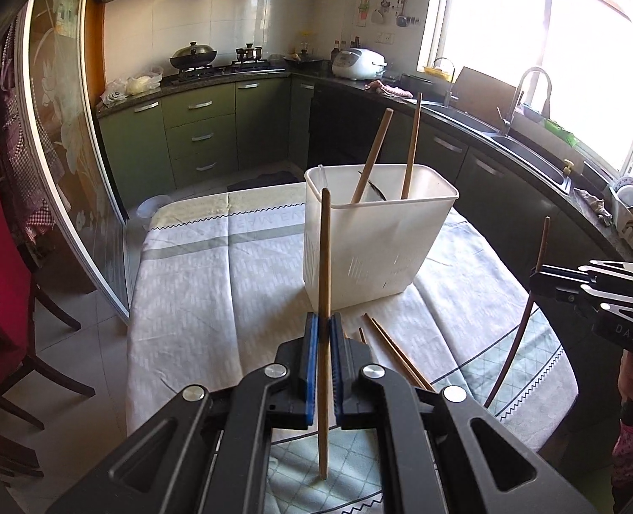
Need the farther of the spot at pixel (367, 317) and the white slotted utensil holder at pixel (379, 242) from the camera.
The spot at pixel (367, 317) is further away.

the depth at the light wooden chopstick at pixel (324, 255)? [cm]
It's about 13.6 cm away.

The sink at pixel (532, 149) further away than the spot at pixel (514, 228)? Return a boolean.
True

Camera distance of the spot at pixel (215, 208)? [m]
The depth is 0.428 m.

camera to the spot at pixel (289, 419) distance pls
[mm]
It's roughly 66 mm from the lens.

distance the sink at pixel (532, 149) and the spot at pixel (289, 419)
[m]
1.434 m

